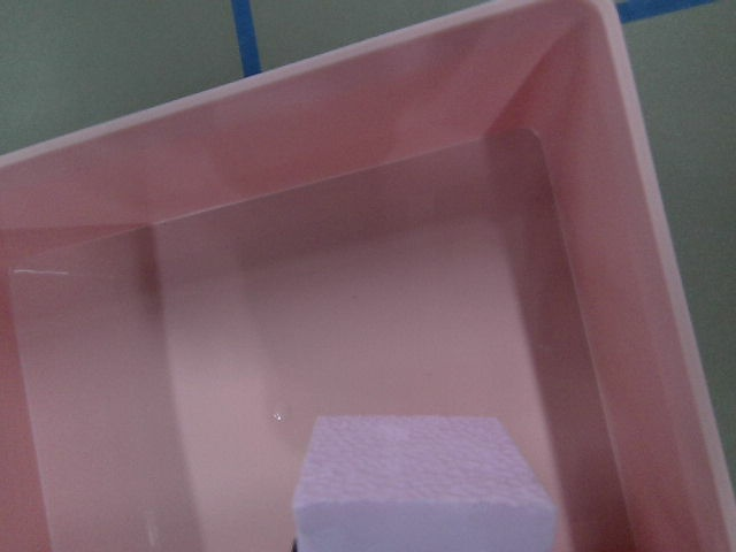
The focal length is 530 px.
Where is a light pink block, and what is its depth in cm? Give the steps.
Location: (428, 483)
Edge pixels: (299, 484), (539, 484)
Size in pixels = 539 - 299 = 240 px
Physical size ≈ 4.3 cm
Distance = focal length × physical size / size in pixels = 530 × 4.3 / 240 = 9.5 cm
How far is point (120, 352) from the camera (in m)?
0.289
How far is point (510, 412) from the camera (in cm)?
24.7
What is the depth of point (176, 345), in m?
0.282
